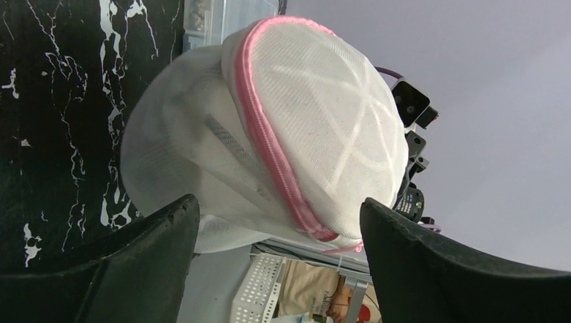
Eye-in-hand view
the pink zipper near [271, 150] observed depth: 0.142 meters.
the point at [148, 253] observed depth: 0.091 meters.
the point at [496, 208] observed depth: 0.749 meters.
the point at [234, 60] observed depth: 0.146 meters.
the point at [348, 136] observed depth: 0.169 meters.
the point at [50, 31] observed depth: 0.184 meters.
